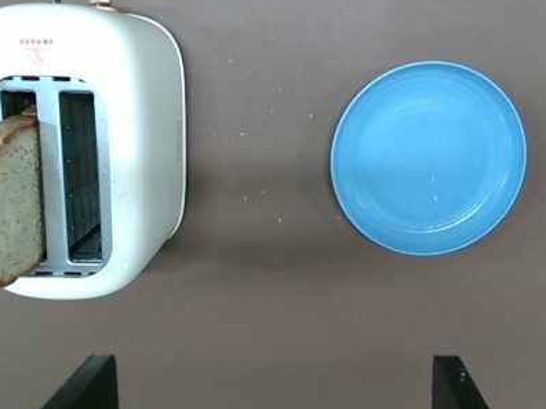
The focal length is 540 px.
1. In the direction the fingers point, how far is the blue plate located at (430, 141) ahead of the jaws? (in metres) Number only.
0.392
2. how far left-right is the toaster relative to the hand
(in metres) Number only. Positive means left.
0.139
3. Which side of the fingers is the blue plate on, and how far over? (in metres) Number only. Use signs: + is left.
-0.133
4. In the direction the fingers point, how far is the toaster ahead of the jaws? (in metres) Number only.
0.224
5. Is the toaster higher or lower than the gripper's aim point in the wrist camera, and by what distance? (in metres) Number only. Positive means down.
-0.111
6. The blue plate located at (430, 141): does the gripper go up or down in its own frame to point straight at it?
up
